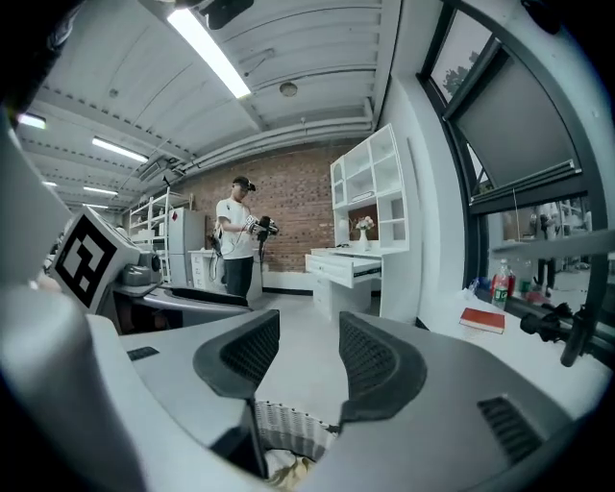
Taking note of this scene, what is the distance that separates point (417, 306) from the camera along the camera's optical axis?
1.067 metres

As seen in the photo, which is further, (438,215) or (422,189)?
(422,189)

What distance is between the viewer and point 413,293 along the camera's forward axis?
40.23 inches

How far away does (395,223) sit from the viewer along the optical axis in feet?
4.215

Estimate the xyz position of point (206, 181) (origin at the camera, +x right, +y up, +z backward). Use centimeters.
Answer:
(-228.4, 131.1, -275.2)

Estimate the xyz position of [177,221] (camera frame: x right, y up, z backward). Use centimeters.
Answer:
(-240.3, 33.2, -214.2)

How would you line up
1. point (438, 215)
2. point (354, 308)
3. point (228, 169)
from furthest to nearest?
point (228, 169) > point (354, 308) > point (438, 215)

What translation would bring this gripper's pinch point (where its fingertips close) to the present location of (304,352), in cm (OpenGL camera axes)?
(-2.3, -79.6, -83.2)

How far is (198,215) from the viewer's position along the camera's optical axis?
249.3cm

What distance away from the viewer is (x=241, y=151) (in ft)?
7.391

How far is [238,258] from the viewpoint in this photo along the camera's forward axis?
1447 mm

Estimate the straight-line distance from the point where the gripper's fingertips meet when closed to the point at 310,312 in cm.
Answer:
167.5

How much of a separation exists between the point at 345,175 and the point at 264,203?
1421mm

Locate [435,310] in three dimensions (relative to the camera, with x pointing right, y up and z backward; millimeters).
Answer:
(962, -538, -826)

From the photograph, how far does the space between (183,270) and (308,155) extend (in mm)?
3004

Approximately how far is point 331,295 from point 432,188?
1283mm

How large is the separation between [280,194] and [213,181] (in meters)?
1.683

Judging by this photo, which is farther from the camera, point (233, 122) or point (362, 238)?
point (233, 122)

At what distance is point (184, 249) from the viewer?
2140mm

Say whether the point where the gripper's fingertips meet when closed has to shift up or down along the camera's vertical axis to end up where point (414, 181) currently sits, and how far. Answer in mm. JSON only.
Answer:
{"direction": "up", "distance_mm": 576}

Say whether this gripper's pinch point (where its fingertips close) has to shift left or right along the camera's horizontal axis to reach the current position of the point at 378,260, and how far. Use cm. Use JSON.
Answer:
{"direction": "right", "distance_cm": 46.3}

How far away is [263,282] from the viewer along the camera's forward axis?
7.702 feet

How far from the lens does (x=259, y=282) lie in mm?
2287

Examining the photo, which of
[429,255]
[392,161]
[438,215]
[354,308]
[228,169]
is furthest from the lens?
[228,169]

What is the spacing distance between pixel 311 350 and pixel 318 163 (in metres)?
2.406

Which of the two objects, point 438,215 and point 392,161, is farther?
point 392,161

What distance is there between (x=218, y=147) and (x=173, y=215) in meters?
1.703
